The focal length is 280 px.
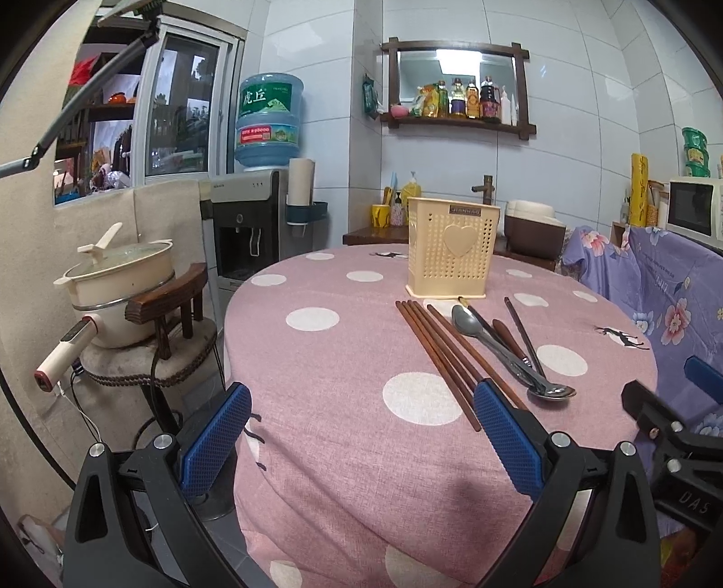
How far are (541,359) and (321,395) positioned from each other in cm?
24.1

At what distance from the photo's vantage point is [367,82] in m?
0.93

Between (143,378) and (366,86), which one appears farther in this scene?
(366,86)

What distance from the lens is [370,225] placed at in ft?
4.19

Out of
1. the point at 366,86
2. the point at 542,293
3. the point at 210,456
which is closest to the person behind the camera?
the point at 210,456

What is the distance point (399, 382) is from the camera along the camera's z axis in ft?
0.78

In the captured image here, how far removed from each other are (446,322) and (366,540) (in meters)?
0.27

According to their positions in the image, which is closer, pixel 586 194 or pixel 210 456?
pixel 210 456

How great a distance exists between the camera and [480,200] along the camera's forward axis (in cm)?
120.2

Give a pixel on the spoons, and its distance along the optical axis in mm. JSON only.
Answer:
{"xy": [503, 353], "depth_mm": 268}

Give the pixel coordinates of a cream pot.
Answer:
(120, 290)

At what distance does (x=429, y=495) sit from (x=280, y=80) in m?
1.16

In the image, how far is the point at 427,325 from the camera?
1.101ft

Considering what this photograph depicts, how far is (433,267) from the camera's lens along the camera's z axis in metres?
0.41

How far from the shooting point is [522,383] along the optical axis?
0.23m

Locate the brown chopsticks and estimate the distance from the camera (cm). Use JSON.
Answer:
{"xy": [436, 358], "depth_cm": 27.2}

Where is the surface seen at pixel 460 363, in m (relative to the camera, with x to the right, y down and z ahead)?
(0.100, 0.061, 0.266)

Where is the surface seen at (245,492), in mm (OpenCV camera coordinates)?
(-95, 154, 173)

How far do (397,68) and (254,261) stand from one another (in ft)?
4.00

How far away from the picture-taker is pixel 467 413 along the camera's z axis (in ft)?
0.65
